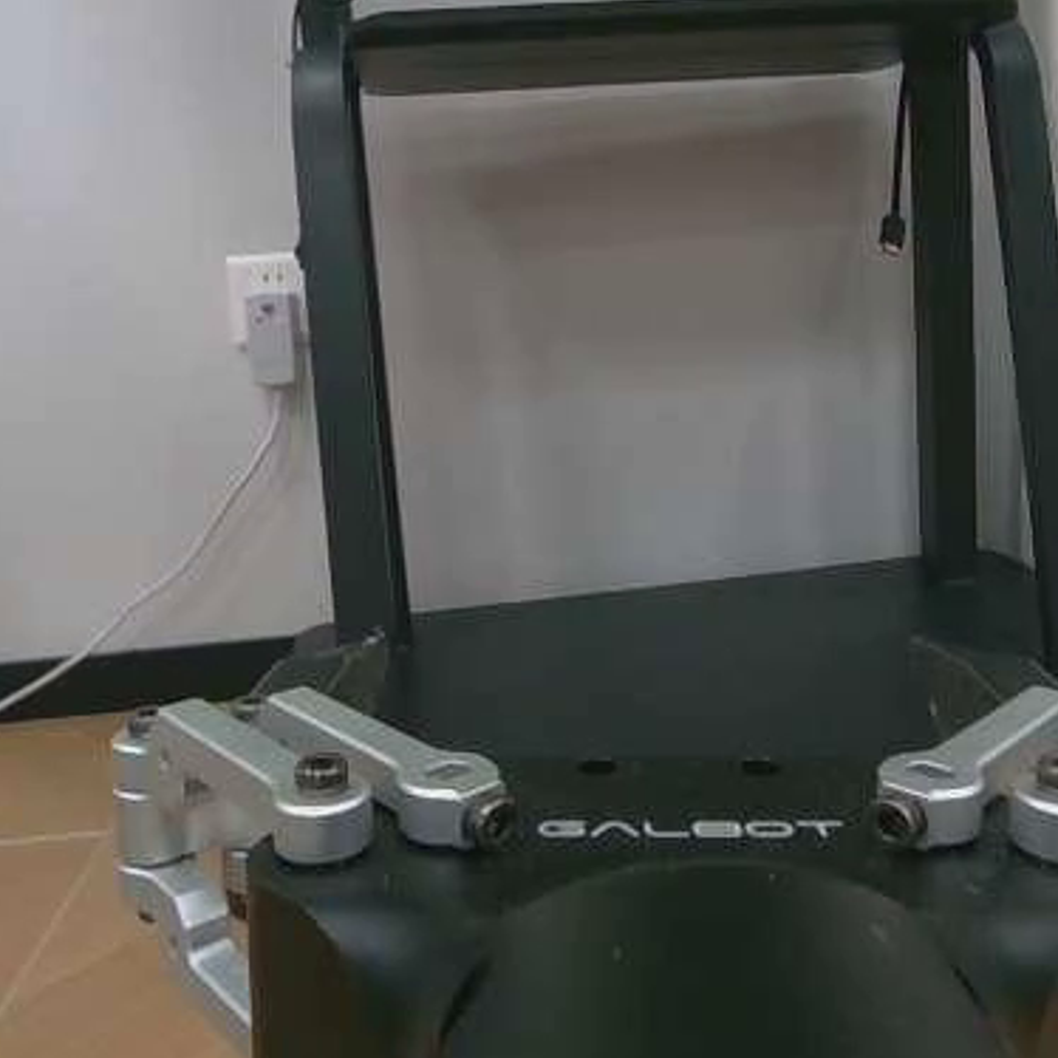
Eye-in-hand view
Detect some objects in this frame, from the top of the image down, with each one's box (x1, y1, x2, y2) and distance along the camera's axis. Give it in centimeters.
white wall socket: [226, 252, 306, 348], 103.7 cm
white power adapter: [246, 291, 300, 388], 102.0 cm

